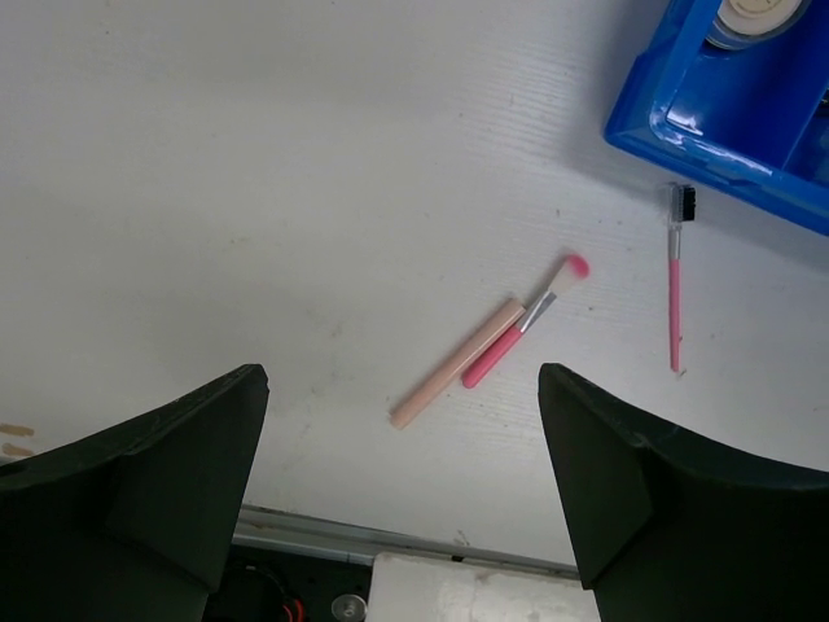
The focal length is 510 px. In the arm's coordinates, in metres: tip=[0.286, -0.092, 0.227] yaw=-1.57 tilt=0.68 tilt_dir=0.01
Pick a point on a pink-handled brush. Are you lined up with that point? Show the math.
Pink-handled brush: pixel (574, 271)
Spot straight below the gripper: (413, 276)
Error right in the image ≈ 0.113 m
Error up in the image ≈ 0.004 m
Image right, in the arm's axes = (cos(yaw), sin(yaw)) = (cos(-1.57), sin(-1.57)) = (0.001, -1.000)
Image up, in the arm's axes = (-sin(yaw), cos(yaw)) = (1.000, 0.001)
Move = error right × image right + error up × image up = 0.113 × (0.001, -1.000) + 0.004 × (1.000, 0.001) = (0.004, -0.113) m
Target = tip + move = (0.286, -0.092) + (0.004, -0.113) = (0.290, -0.205) m
Distance to move = √(0.004² + (-0.113)²) = 0.113 m
Lined up (within 0.02 m)? 0.113 ≥ 0.02, so no
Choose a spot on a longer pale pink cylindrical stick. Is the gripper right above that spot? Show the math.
Longer pale pink cylindrical stick: pixel (511, 311)
Spot straight below the gripper: (413, 276)
Error right in the image ≈ 0.069 m
Error up in the image ≈ -0.024 m
Image right, in the arm's axes = (cos(yaw), sin(yaw)) = (cos(-1.57), sin(-1.57)) = (0.001, -1.000)
Image up, in the arm's axes = (-sin(yaw), cos(yaw)) = (1.000, 0.001)
Move = error right × image right + error up × image up = 0.069 × (0.001, -1.000) + (-0.024) × (1.000, 0.001) = (-0.024, -0.069) m
Target = tip + move = (0.286, -0.092) + (-0.024, -0.069) = (0.262, -0.161) m
Distance to move = √((-0.024)² + (-0.069)²) = 0.073 m
Lined up (within 0.02 m)? 0.073 ≥ 0.02, so no
